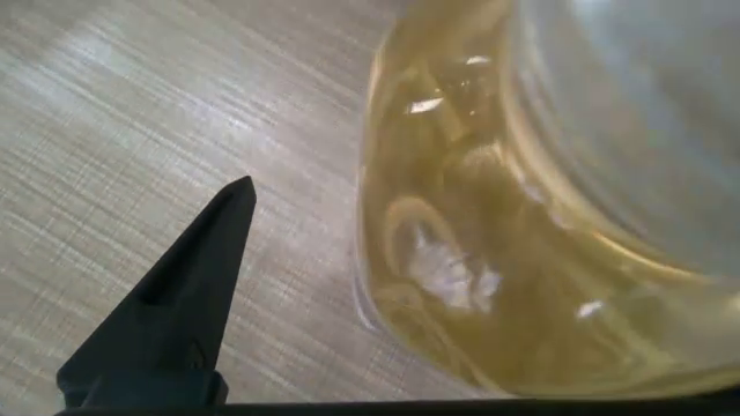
When you look at this photo, can you tell me which of the two, the point at 64,36 or the point at 43,334, is positioned farther away from the camera that took it?
Answer: the point at 64,36
What depth would a depth sensor at the camera report for the point at 236,348?
Answer: 17.2 centimeters
Looking at this photo, what's the depth of the point at 288,368?
Answer: 17.2 centimeters
In this picture, how far from the camera is the point at 327,391?
Answer: 17.1 centimeters
Could you estimate how far the point at 130,163 is from the camera?
Answer: 19.1 centimeters
What's the distance from my viewpoint to the point at 71,288?
Answer: 17.5 centimeters
